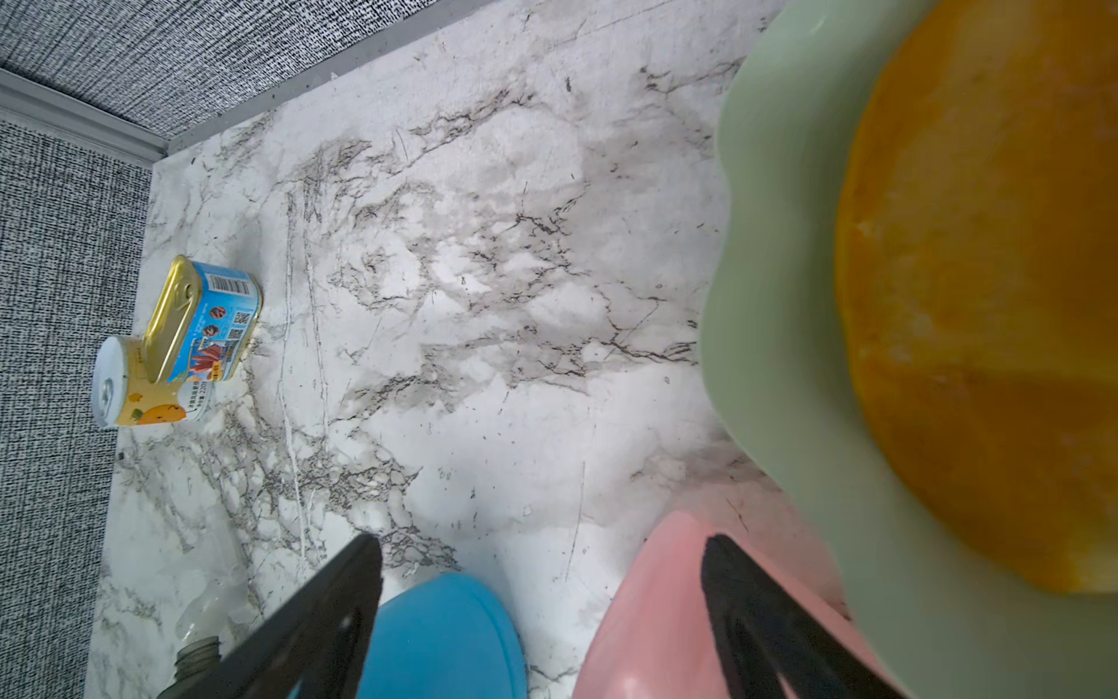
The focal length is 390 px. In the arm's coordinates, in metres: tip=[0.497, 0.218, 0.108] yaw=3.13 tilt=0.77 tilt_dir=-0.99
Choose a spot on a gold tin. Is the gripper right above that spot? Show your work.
Gold tin: at (207, 309)
Going straight down, the gripper lands at: (642, 494)
Error right in the picture ≈ -0.328 m
Error up in the picture ≈ 0.101 m
Picture right, in the arm's axes = (cos(yaw), sin(yaw)) = (cos(3.13), sin(3.13)) = (-1.000, 0.012)
Picture up, in the arm's axes = (-sin(yaw), cos(yaw)) = (-0.012, -1.000)
Move = error right × picture right + error up × picture up = -0.328 × (-1.000, 0.012) + 0.101 × (-0.012, -1.000) = (0.327, -0.105) m
Goal = tip + move = (0.497, 0.218) + (0.327, -0.105) = (0.824, 0.113) m
Distance to move = √(0.327² + (-0.105)²) = 0.343 m
Lined up (within 0.02 m)? 0.343 ≥ 0.02, so no
